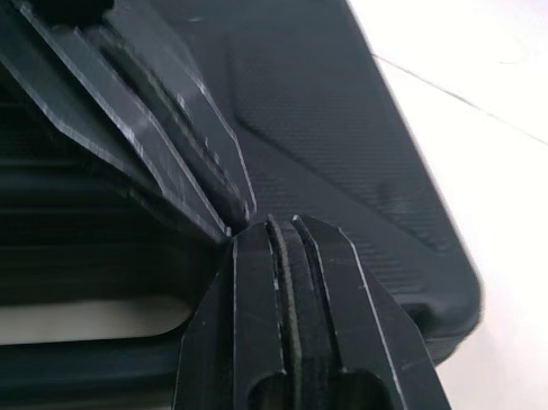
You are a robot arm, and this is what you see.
- the spot at [196, 139] camera distance (mm): 90
- the spot at [133, 30]/the spot at [339, 84] farther from lens: spot at [339, 84]
- sensor-to-spot at [351, 295] distance (mm): 66
